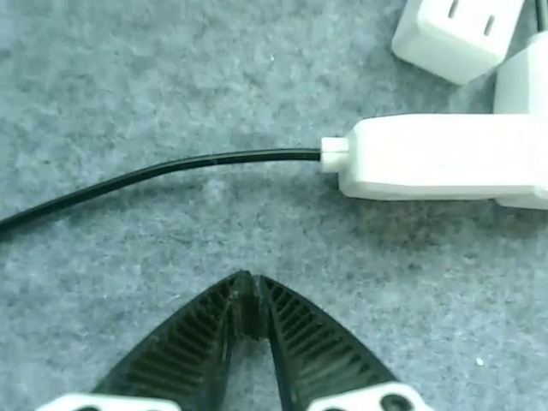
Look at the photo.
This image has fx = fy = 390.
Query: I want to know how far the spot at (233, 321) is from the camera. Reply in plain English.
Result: It's 10.4 cm away.
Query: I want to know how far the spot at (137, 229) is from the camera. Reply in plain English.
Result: It's 11.7 cm away.
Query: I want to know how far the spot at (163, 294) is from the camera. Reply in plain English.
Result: It's 11.7 cm away.
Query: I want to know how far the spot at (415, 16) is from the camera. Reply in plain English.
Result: It's 11.2 cm away.
